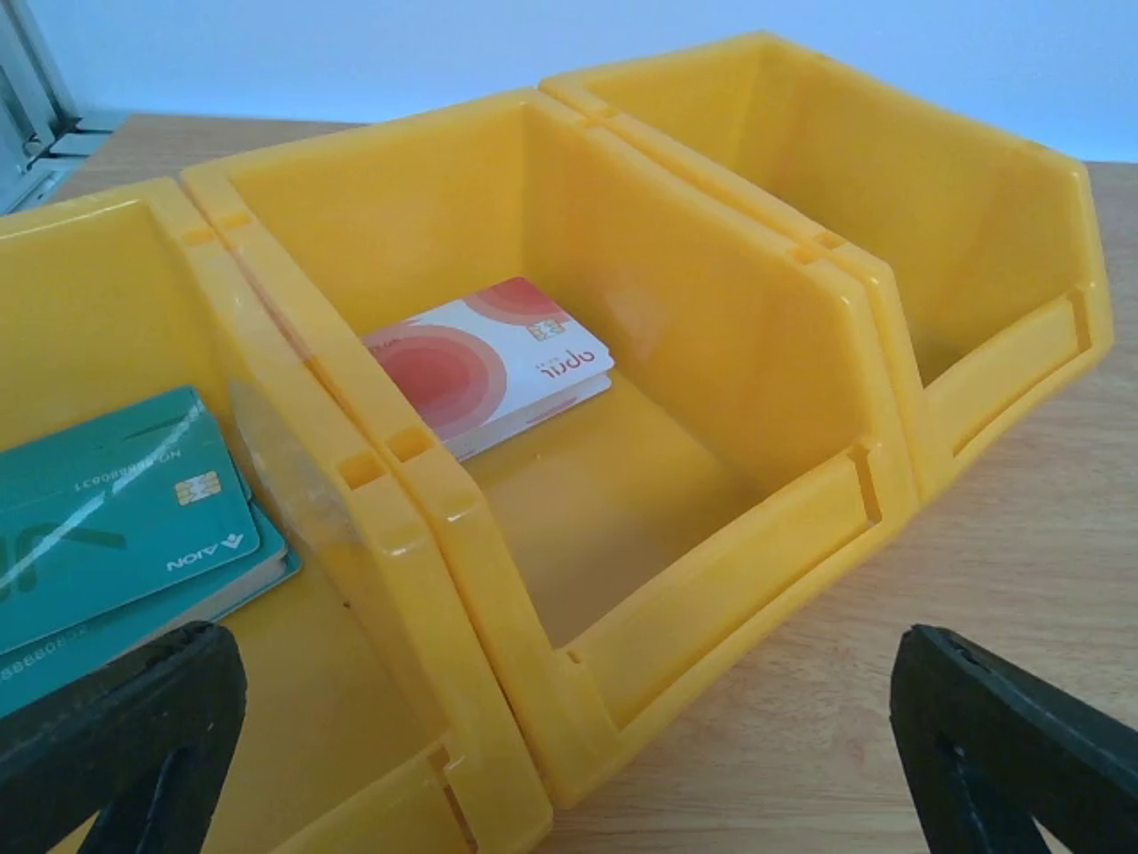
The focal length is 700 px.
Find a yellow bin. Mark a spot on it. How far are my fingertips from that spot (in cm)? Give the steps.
Where the fingertips would meet: pixel (567, 668), depth ≈ 9.5 cm
Yellow bin: pixel (957, 221), depth ≈ 25.1 cm
Forward = object depth − fingertip depth = 25.1 − 9.5 = 15.6 cm
Right of the fingertips ≈ 14.3 cm
Down from the fingertips ≈ -10.7 cm
Straight-line distance = √(forward² + right² + down²) = √(15.6² + 14.3² + (-10.7)²) = 23.7 cm
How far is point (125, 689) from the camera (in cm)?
7.4
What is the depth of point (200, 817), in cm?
8.4
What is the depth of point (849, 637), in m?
0.188
